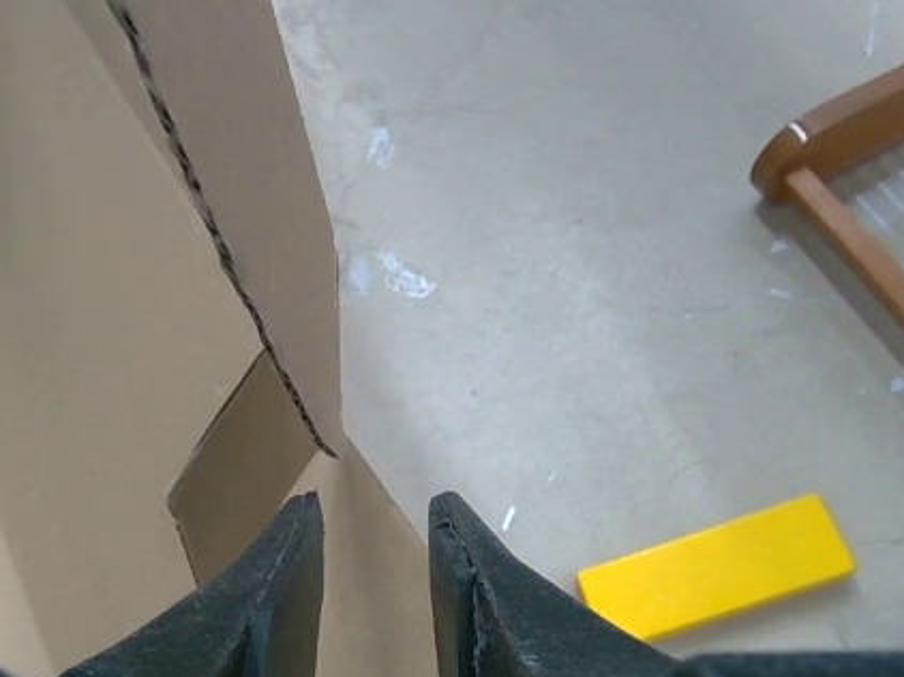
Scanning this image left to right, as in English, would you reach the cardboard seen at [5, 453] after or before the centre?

Before

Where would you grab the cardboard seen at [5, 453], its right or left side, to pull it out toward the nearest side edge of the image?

Left

